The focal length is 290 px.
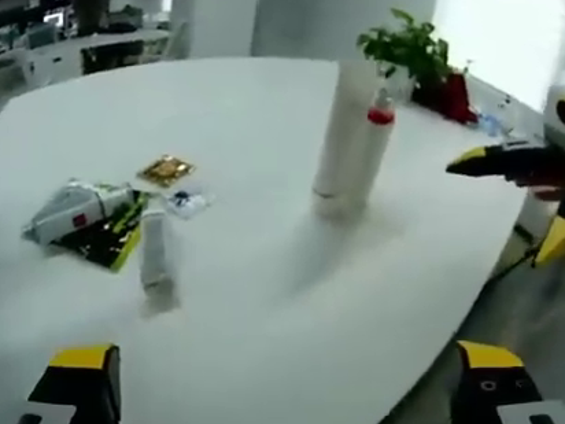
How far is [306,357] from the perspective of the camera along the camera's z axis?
0.693 ft

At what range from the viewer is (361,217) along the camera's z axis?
0.36m

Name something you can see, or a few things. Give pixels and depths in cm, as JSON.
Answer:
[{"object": "red-collared pump bottle", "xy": [380, 113], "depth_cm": 30.1}, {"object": "white-and-red pack", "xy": [71, 209], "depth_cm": 24.9}, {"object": "white table", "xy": [253, 342], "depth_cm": 21.6}, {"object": "tall white tube", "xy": [343, 150], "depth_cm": 29.5}, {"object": "potted plant", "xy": [417, 54], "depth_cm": 84.7}, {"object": "small sachet", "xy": [185, 202], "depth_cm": 33.5}]

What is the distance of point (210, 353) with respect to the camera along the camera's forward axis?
0.661ft

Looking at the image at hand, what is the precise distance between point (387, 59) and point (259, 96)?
0.57m

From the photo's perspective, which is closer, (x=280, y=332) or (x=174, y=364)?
(x=174, y=364)

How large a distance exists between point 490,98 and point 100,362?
2.62 metres

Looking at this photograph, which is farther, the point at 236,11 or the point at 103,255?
the point at 236,11

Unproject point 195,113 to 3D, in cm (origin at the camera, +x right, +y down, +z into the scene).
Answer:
(-18.0, -20.4, 56.1)

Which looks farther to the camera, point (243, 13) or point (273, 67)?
point (243, 13)

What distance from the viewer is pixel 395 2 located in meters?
2.06

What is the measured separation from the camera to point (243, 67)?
0.96 m

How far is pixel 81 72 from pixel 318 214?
2315mm

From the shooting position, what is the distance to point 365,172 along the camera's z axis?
34.3cm

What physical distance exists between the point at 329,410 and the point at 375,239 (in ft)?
0.69

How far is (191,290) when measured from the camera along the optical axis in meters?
0.24

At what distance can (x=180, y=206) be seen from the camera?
1.073 ft

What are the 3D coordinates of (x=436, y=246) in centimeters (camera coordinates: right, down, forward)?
(20.2, 4.4, 34.3)
